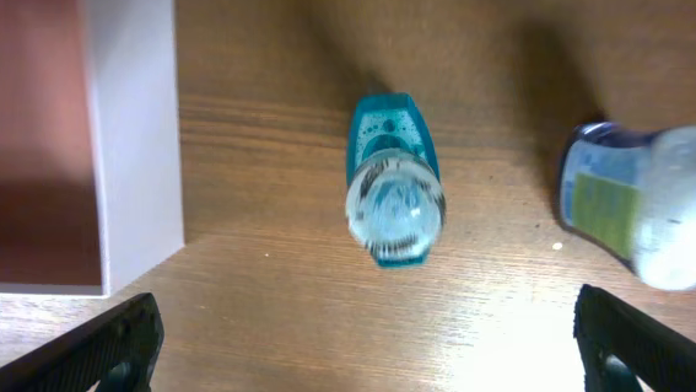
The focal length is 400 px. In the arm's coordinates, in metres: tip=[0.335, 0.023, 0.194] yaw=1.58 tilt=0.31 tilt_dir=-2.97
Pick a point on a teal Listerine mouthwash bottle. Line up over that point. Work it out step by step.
Teal Listerine mouthwash bottle: at (395, 202)
Spot straight below the gripper: (368, 182)
Error right in the picture ≈ 0.011 m
Error up in the picture ≈ 0.022 m, after correcting for the viewing angle (in raw pixels, the point is below the landing spot)
Picture right, in the arm's axes = (cos(yaw), sin(yaw)) = (cos(1.58), sin(1.58)) = (-0.009, 1.000)
Picture up, in the arm's axes = (-sin(yaw), cos(yaw)) = (-1.000, -0.009)
Move = error right · picture right + error up · picture up = 0.011 · (-0.009, 1.000) + 0.022 · (-1.000, -0.009) = (-0.022, 0.011) m
Goal = tip + move = (0.335, 0.023) + (-0.022, 0.011) = (0.313, 0.034) m
Distance to move = √((-0.022)² + 0.011²) = 0.025 m
Lined up to begin with (within 0.02 m)? 0.025 ≥ 0.02, so no
